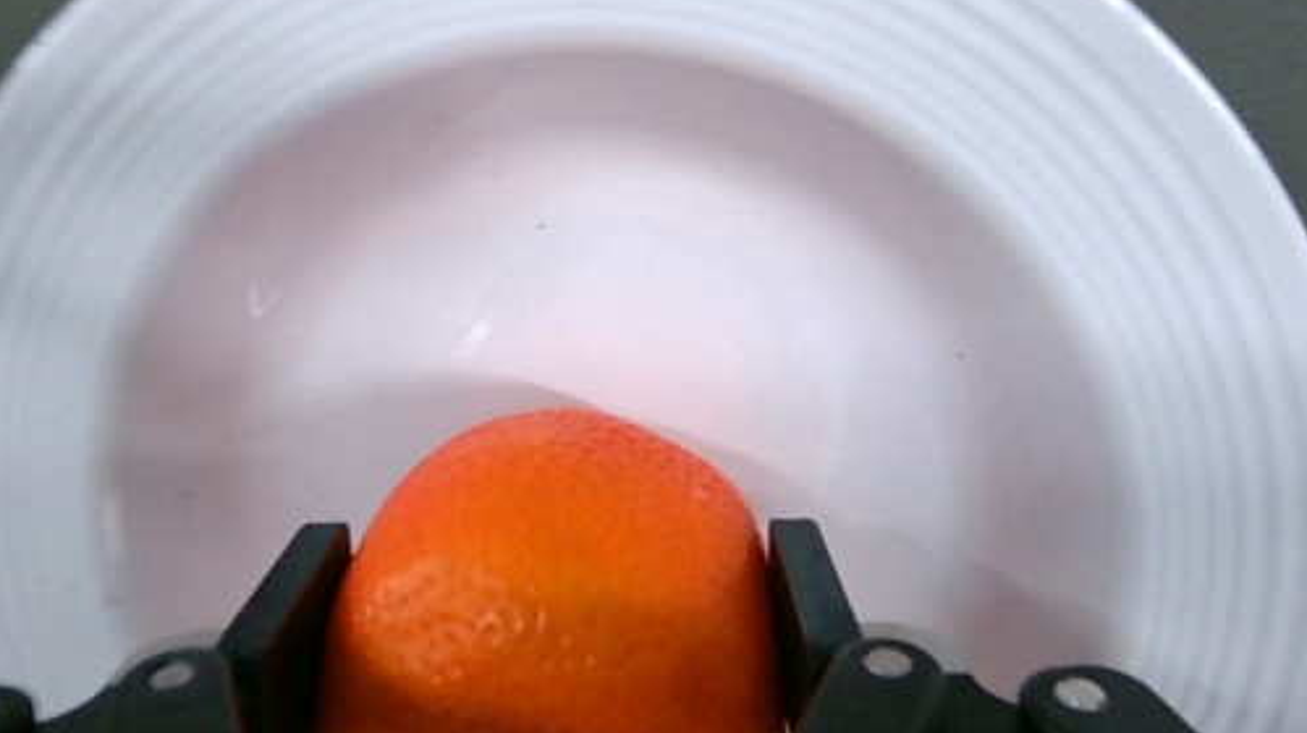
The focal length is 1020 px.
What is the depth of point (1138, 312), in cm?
14.1
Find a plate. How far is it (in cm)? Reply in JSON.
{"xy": [648, 9], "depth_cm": 14.0}
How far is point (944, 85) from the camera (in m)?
0.137
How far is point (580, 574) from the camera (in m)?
0.127
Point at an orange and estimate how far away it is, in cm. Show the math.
Pixel: (551, 626)
Opposite edges: (331, 624), (773, 624)
Size in the image = 773 - 331 = 442 px
Real size ~ 5.8 cm
Depth = focal length * real size / size in the image = 1020 * 5.8 / 442 = 13.4 cm
